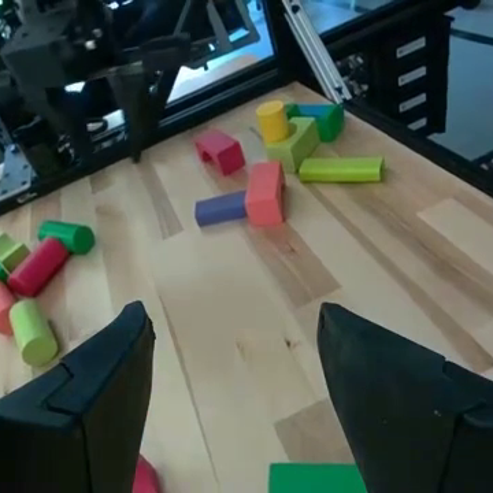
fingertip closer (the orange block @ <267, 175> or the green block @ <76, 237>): The orange block.
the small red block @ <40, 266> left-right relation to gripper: Left.
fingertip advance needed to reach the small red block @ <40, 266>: 32 centimetres.
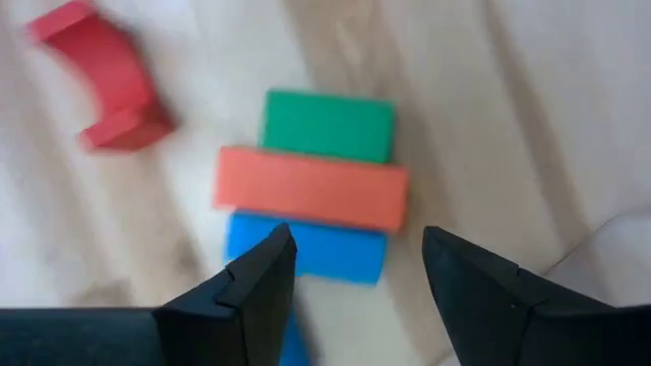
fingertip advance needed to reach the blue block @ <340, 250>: 4 centimetres.
